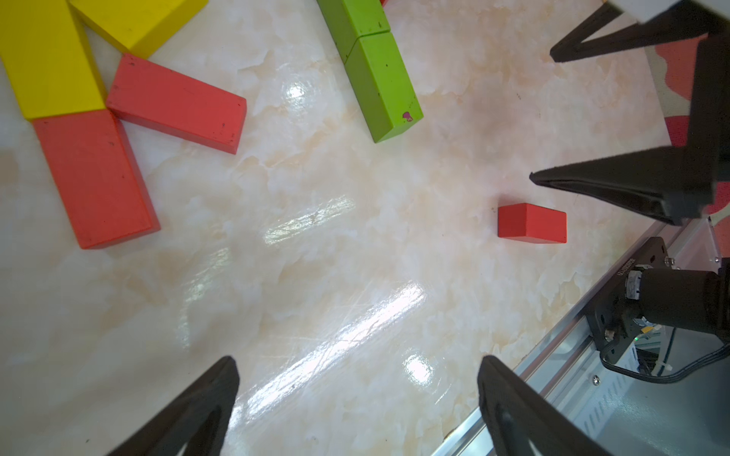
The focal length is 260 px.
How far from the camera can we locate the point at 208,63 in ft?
0.523

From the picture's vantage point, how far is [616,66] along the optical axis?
36.1 cm

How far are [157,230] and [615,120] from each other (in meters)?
0.523

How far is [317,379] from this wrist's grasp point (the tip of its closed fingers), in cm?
9.4

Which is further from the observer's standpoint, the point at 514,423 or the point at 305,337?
the point at 305,337

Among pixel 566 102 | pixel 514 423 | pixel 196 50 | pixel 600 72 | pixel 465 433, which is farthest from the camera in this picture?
pixel 600 72

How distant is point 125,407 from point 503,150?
0.332 meters

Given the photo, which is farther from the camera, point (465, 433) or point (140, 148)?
point (465, 433)

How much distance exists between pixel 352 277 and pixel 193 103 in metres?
0.139

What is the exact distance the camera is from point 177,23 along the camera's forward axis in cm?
15.0

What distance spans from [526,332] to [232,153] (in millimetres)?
293

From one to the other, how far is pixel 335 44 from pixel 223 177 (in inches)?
4.91

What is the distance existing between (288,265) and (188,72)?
0.414 feet

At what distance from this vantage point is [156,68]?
136 millimetres

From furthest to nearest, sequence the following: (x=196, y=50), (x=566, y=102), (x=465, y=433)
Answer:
(x=566, y=102) > (x=465, y=433) > (x=196, y=50)

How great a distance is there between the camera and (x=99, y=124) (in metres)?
0.126

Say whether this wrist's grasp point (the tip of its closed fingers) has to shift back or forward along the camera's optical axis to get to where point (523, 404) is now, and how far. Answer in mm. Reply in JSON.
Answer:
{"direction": "back", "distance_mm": 25}

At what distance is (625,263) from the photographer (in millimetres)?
327

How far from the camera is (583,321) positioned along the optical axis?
0.285 metres

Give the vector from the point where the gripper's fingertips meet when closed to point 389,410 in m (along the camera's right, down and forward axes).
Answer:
(0.021, 0.080, 0.094)

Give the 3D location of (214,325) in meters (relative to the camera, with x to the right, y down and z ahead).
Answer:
(-0.086, 0.056, 0.151)

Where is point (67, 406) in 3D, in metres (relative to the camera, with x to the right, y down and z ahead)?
(-0.143, 0.083, 0.124)

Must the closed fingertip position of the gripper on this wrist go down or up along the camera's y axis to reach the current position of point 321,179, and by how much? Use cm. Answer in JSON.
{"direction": "up", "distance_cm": 8.0}

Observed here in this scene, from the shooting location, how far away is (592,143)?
1.052ft

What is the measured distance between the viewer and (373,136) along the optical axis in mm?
198

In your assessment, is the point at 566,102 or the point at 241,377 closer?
the point at 241,377

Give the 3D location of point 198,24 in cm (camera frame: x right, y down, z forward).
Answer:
(-10.1, -11.6, 15.9)
